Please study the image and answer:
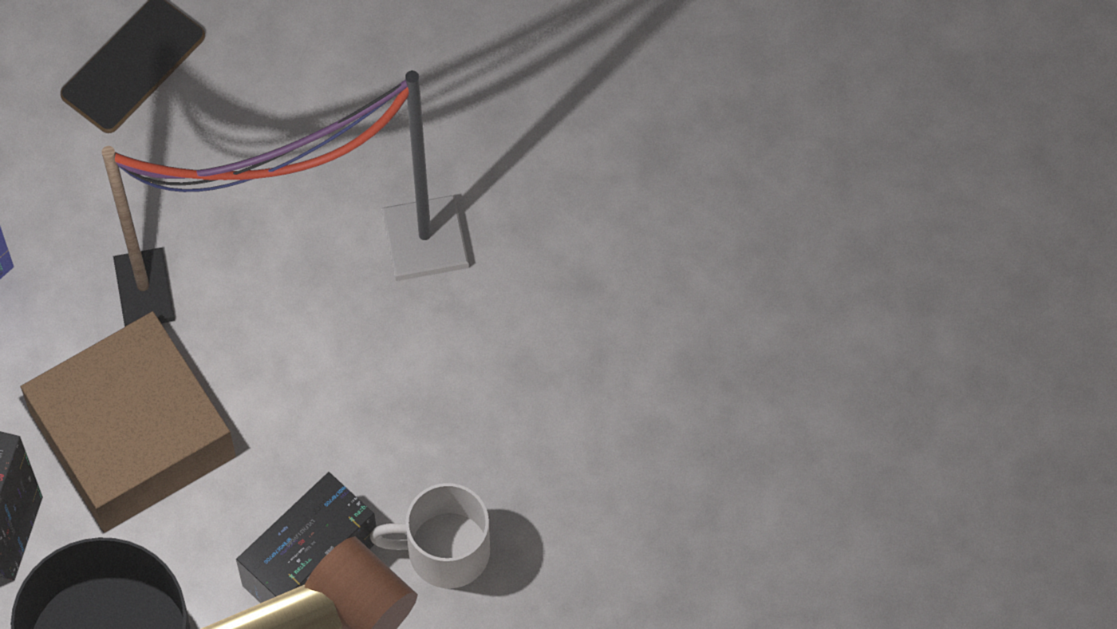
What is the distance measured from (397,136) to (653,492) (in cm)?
48.2

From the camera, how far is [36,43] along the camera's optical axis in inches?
148.95

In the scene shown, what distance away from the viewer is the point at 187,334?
364.7 cm

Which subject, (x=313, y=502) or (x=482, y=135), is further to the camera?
(x=482, y=135)

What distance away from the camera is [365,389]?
362.3 centimetres

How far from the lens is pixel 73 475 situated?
139.09 inches

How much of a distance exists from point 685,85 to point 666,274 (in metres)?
0.22

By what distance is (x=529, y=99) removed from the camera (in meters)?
3.76

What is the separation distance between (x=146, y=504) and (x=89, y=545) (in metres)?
0.11

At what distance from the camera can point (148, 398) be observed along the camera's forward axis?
3.54m

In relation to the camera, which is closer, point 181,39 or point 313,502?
point 313,502

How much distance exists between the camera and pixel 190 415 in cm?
353.4

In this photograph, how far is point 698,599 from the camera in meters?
3.53

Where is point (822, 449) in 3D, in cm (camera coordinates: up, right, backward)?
(-13.7, 26.9, -359.6)

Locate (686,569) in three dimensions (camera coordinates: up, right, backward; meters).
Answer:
(-0.255, 0.128, -3.545)

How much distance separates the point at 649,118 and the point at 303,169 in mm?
445

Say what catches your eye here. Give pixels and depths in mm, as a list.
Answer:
- box (128,421): 3531 mm
- phone (132,65): 3764 mm
